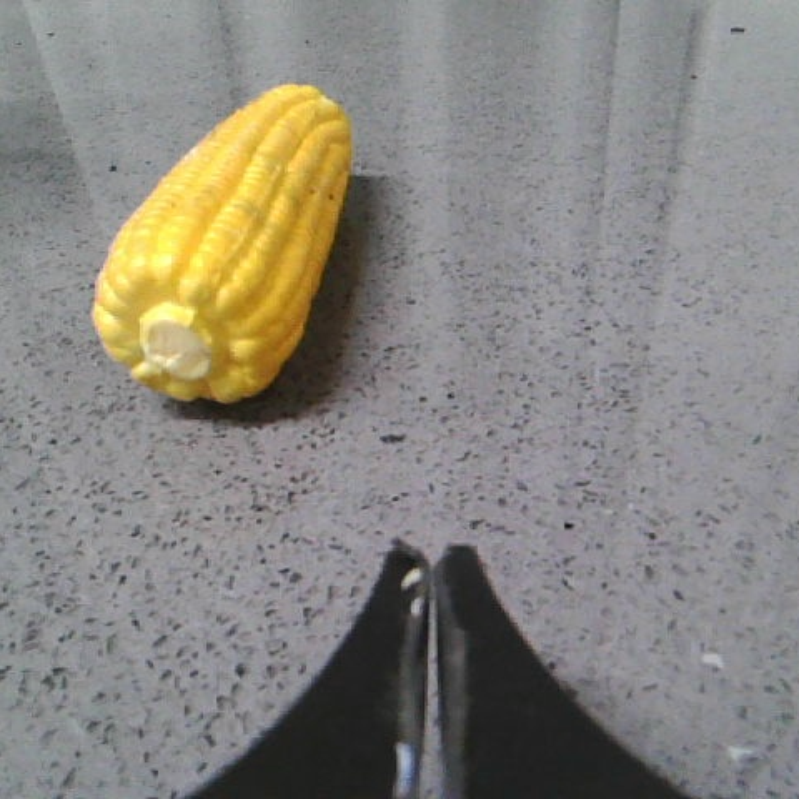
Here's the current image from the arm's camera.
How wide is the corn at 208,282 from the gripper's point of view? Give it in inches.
About 1.9 inches, judging by the image.
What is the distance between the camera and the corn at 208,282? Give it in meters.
About 0.187 meters.
